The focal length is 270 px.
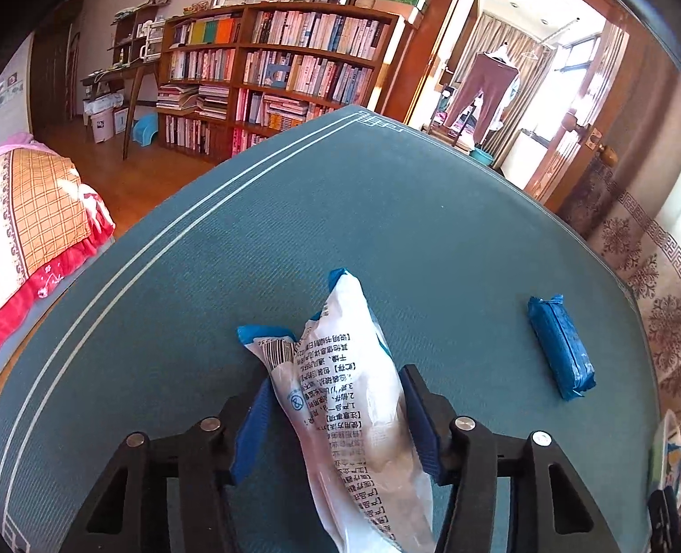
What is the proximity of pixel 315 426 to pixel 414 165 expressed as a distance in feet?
1.035

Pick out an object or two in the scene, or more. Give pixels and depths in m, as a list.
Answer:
- small blue pack (560,346): 0.159 m
- blue-green table (382,218): 0.223 m
- white packet (351,409): 0.082 m

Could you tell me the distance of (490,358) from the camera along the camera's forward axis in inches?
6.28

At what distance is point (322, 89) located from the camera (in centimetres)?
108.4

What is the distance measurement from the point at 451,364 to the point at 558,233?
384 mm

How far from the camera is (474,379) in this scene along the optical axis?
0.480ft

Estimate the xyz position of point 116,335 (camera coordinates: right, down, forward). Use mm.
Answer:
(-120, 28, 108)

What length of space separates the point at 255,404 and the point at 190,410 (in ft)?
0.141

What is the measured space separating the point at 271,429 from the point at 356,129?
0.378 m

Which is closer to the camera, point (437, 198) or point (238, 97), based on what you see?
point (437, 198)

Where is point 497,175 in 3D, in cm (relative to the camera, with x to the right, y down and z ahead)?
(27.4, -18.4, 40.4)

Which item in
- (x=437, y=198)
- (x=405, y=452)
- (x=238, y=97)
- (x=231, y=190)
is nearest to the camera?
(x=405, y=452)

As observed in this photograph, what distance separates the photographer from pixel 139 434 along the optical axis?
5.8 cm

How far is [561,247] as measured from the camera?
0.318m

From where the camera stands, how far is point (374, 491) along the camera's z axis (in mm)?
68

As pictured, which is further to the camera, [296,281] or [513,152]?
[513,152]

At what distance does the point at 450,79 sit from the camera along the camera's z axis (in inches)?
82.91

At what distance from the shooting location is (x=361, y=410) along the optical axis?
0.266 feet
